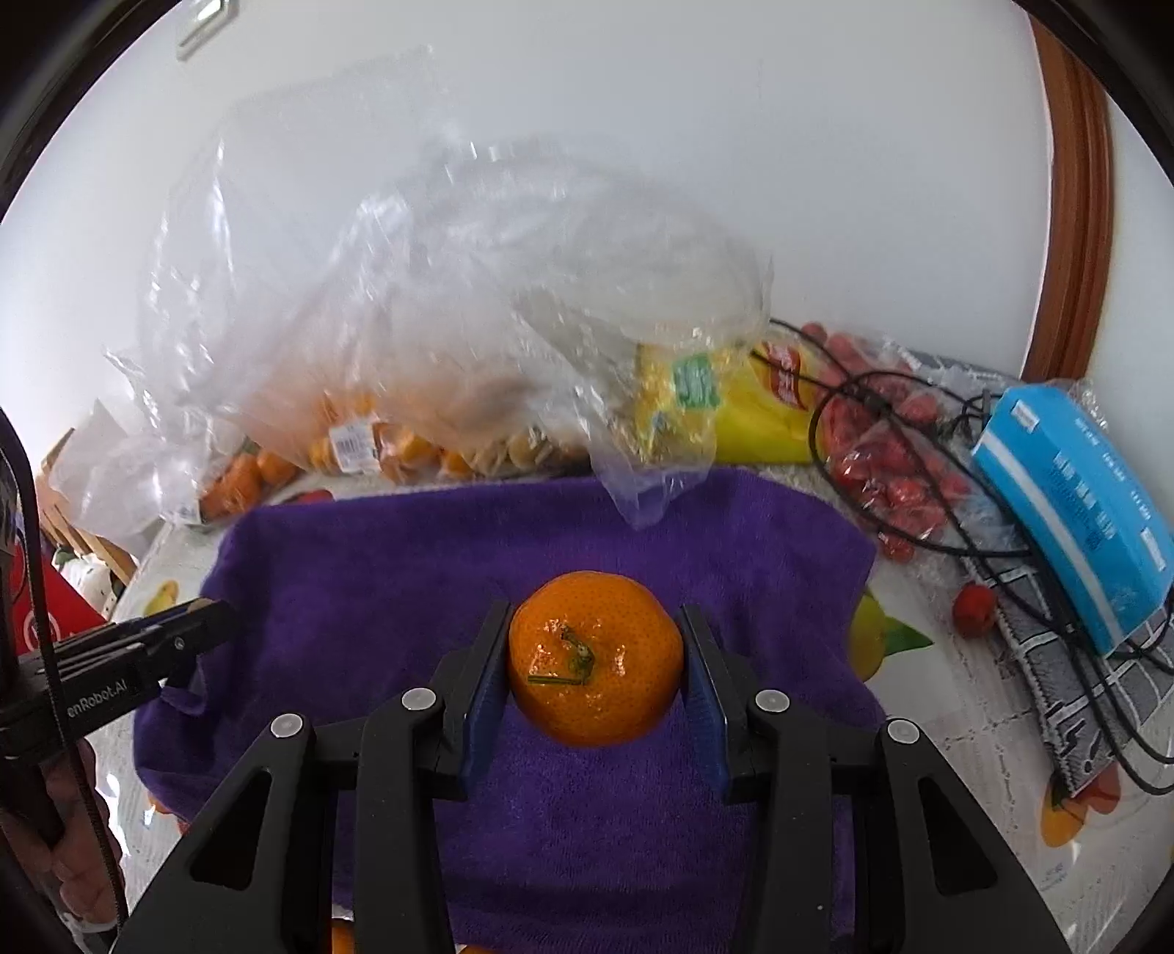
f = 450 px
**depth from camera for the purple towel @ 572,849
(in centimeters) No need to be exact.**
It's 13 cm away.

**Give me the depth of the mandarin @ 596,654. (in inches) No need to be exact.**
I'd say 4 in.

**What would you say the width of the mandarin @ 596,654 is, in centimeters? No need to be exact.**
The mandarin @ 596,654: about 4 cm.

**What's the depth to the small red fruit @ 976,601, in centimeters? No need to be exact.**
16 cm or so.

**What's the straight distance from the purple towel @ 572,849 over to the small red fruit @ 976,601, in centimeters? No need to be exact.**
I'd say 21 cm.

